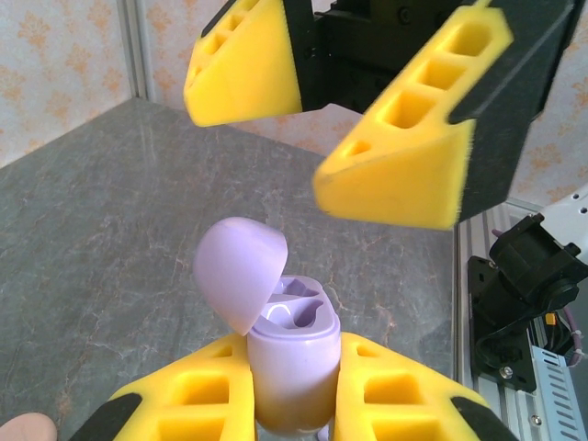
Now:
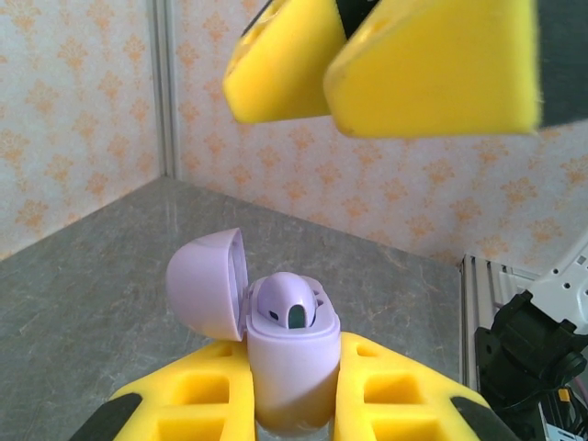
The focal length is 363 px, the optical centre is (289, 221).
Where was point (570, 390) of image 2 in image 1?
[556, 314]
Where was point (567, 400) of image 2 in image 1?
[553, 323]
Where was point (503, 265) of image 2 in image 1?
hidden
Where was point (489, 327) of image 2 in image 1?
[482, 255]
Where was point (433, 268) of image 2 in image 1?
hidden
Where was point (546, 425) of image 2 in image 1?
[532, 347]
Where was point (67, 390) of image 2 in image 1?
[48, 329]
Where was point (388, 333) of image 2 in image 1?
[382, 263]
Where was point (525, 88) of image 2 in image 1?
moved
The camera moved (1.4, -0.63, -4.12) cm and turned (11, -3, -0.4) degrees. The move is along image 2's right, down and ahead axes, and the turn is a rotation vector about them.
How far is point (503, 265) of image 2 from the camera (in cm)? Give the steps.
In image 1: hidden, so can't triangulate
Estimated depth ≈ 71.8 cm
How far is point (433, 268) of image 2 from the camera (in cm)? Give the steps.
In image 1: hidden, so can't triangulate
Estimated depth ≈ 68.7 cm
